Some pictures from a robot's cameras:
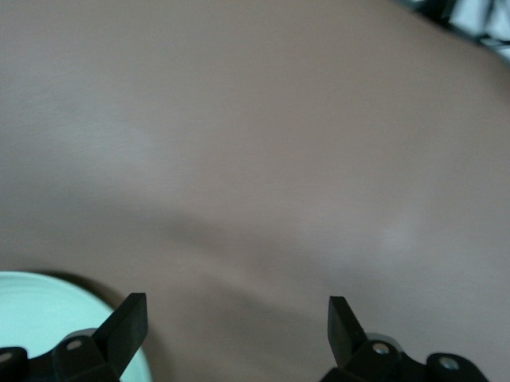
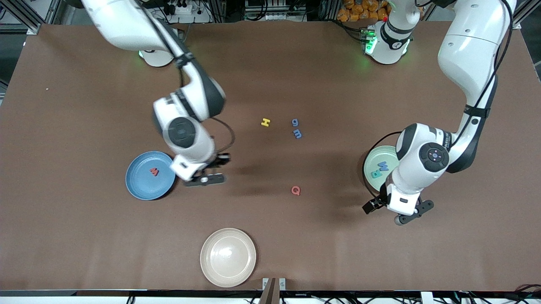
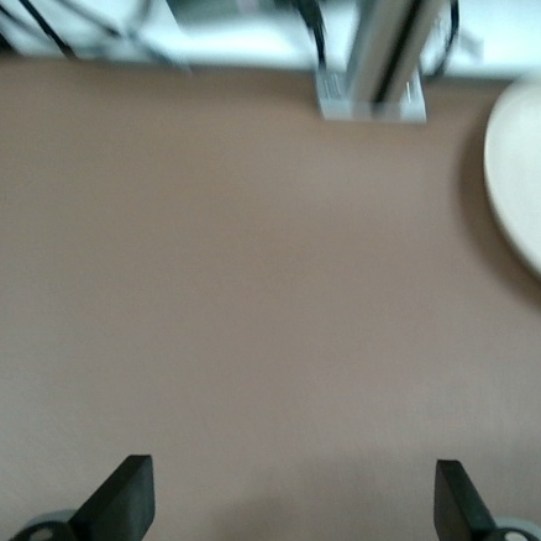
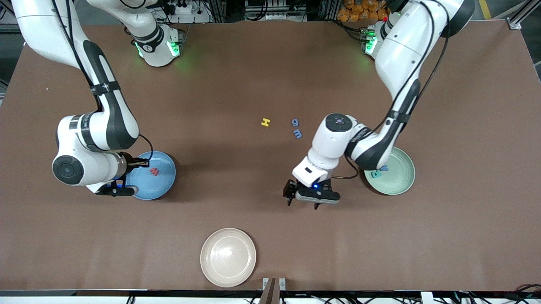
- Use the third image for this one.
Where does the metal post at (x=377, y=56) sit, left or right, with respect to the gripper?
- Right.
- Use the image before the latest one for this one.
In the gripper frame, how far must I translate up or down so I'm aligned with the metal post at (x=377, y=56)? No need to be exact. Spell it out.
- Up: twenty-one centimetres.
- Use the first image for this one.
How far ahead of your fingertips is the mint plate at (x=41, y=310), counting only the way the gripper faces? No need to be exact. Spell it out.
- Seven centimetres.
